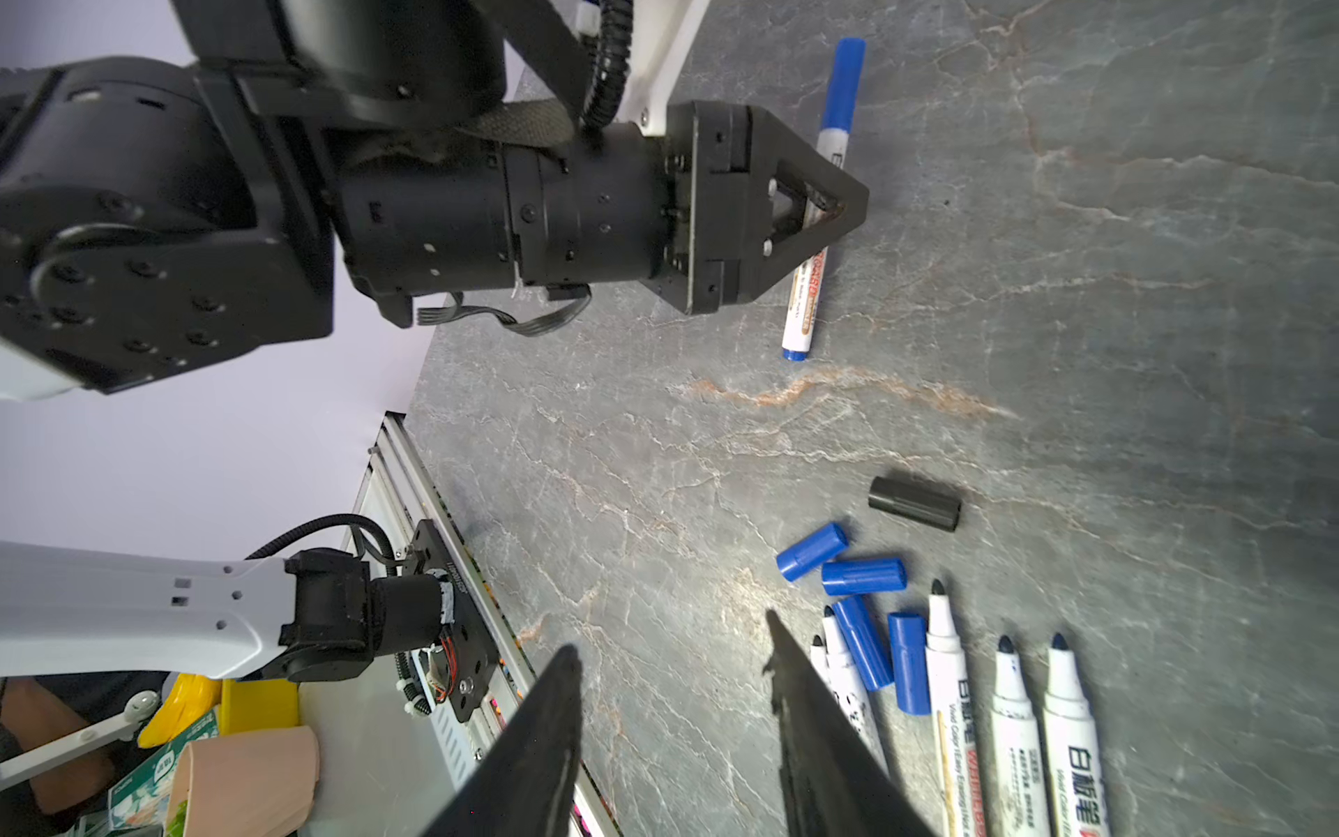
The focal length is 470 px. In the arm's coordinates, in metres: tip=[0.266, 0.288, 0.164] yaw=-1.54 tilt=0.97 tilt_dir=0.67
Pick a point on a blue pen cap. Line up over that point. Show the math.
Blue pen cap: at (853, 617)
Going straight down, the gripper lands at: (897, 595)
Offset right in the picture ≈ -0.016 m
Offset up in the picture ≈ -0.009 m
Picture right, in the arm's axes = (cos(yaw), sin(yaw)) = (cos(-1.54), sin(-1.54)) = (0.031, -1.000)
Picture up, in the arm's axes = (-sin(yaw), cos(yaw)) = (1.000, 0.031)
Move = offset right × picture right + offset up × picture up = -0.016 × (0.031, -1.000) + (-0.009) × (1.000, 0.031) = (-0.009, 0.016) m
Goal = tip + move = (0.266, 0.288) + (-0.009, 0.016) = (0.257, 0.304) m
Distance to move = √((-0.009)² + 0.016²) = 0.018 m
Lined up before the move (within 0.02 m)? 0.018 < 0.02, so yes
